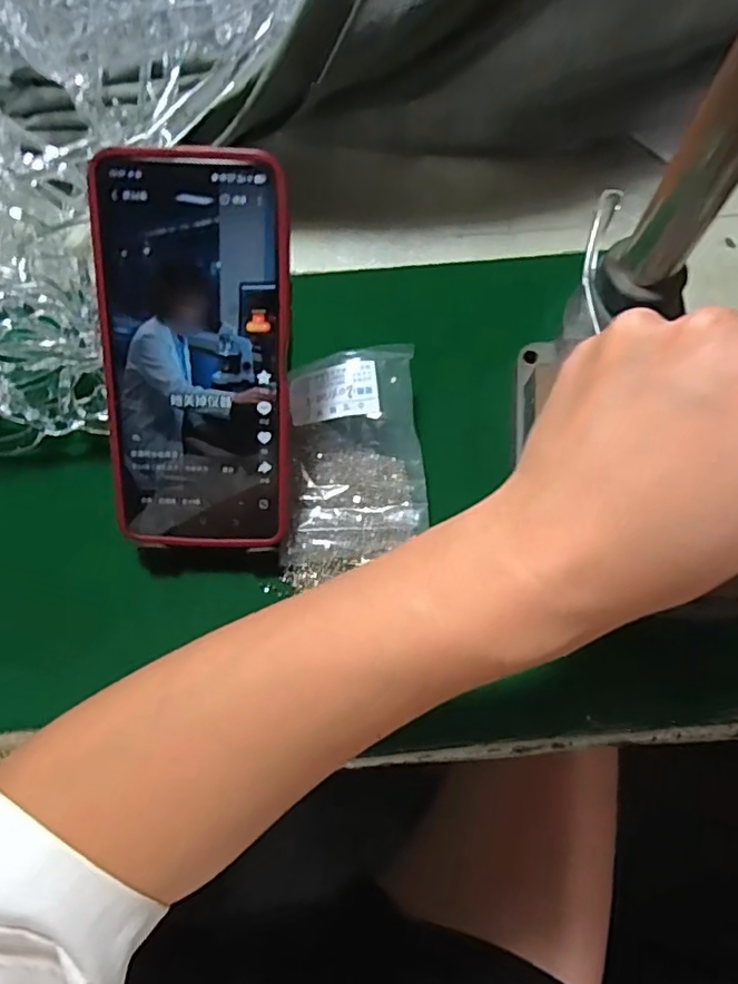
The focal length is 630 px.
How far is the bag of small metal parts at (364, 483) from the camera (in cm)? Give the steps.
Edge pixels: (334, 353), (356, 567)
Physical size parallel to the image plane ≈ 11.0 cm
Size in the image = sqrt((356 - 334)^2 + (567 - 353)^2) = 215 px
Depth = focal length * physical size / size in the image = 630 * 11.0 / 215 = 32.2 cm
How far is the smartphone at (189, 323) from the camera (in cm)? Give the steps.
Edge pixels: (189, 146), (189, 548)
Physical size parallel to the image plane ≈ 17.7 cm
Size in the image = 548 - 146 = 402 px
Depth = focal length * physical size / size in the image = 630 * 17.7 / 402 = 27.7 cm
